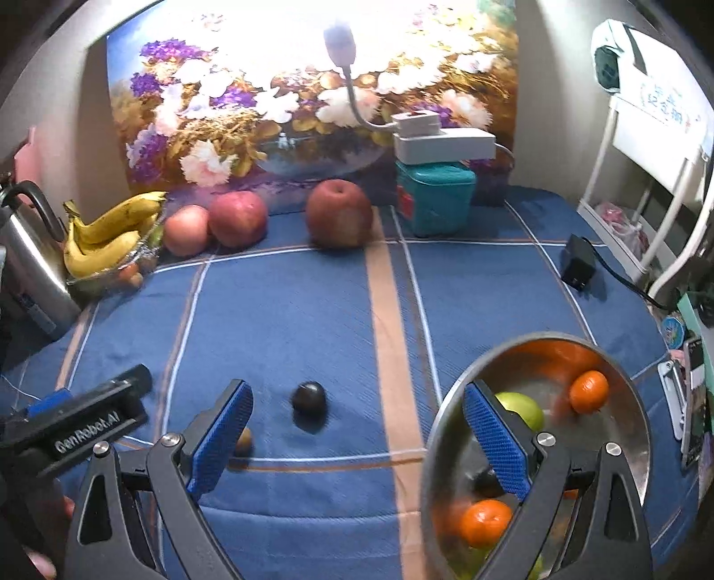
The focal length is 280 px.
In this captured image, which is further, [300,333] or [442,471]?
[300,333]

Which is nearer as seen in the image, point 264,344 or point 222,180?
point 264,344

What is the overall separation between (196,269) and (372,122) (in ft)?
0.95

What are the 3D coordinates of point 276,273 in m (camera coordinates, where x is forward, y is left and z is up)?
(0.289, 0.086, 0.036)

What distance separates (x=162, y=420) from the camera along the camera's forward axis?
18.7 cm

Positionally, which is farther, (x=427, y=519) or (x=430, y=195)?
(x=430, y=195)

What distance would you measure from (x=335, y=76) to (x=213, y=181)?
0.22m

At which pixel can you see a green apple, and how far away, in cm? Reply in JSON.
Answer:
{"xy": [525, 408], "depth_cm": 15.4}

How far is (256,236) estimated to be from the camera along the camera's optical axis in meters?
0.32

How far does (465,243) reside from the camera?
31.2cm

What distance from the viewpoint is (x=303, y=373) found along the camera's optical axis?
0.22 m

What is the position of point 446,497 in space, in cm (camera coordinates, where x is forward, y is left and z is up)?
(14.7, -6.2, -13.2)

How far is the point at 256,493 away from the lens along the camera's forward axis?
15.7cm

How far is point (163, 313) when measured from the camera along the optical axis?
26.1 cm

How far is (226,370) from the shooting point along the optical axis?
219 mm

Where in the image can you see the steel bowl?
(634, 428)

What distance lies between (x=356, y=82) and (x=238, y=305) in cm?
30.0

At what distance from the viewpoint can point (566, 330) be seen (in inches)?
9.05

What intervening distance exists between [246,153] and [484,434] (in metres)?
0.38
